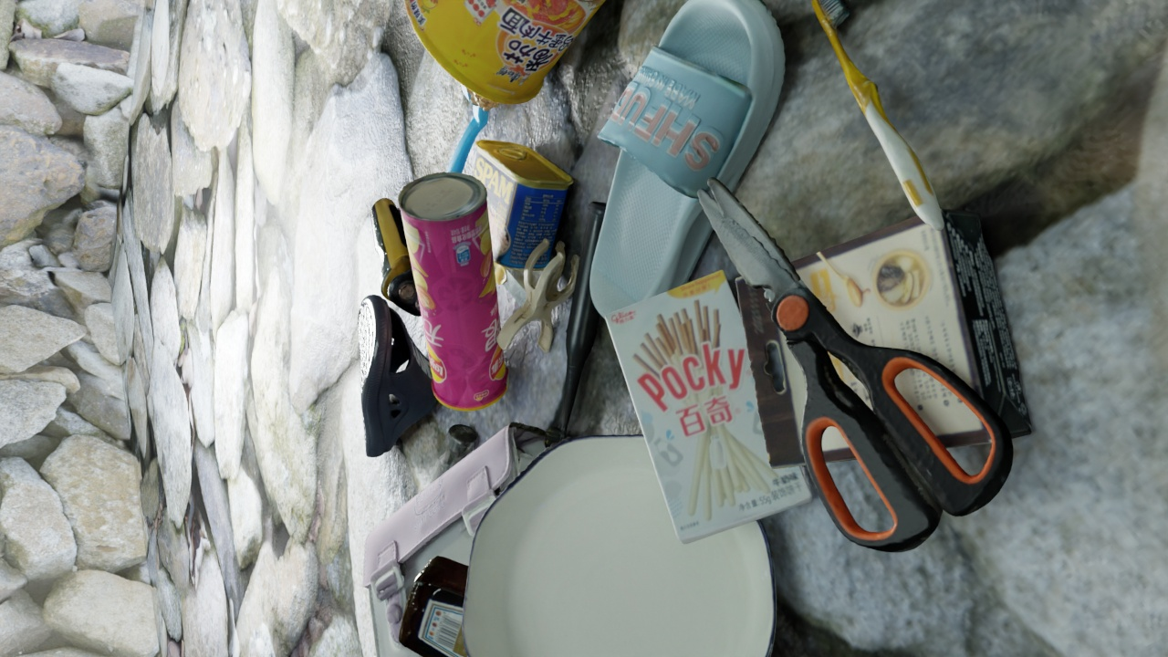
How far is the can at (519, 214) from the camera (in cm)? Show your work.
Edge pixels: (516, 143), (516, 271)
Actual span across the view ≈ 11.1 cm
Apparent span = 271 − 143 = 128 px
Focal length ≈ 840 px
Distance from the camera = focal length × actual span / apparent span = 840 × 11.1 / 128 = 72.8 cm
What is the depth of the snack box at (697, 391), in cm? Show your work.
Edge pixels: (662, 292), (749, 522)
Actual span across the view ≈ 15.6 cm
Apparent span = √((749 − 662)² + (522 − 292)²) = 246 px
Distance from the camera = focal length × actual span / apparent span = 840 × 15.6 / 246 = 53.3 cm
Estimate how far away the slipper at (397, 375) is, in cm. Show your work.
Edge pixels: (372, 294), (387, 451)
Actual span across the view ≈ 17.3 cm
Apparent span = √((387 − 372)² + (451 − 294)²) = 158 px
Distance from the camera = focal length × actual span / apparent span = 840 × 17.3 / 158 = 92.0 cm
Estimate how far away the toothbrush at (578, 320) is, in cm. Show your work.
Edge pixels: (604, 203), (562, 438)
Actual span across the view ≈ 19.2 cm
Apparent span = √((604 − 562)² + (438 − 203)²) = 239 px
Distance from the camera = focal length × actual span / apparent span = 840 × 19.2 / 239 = 67.5 cm
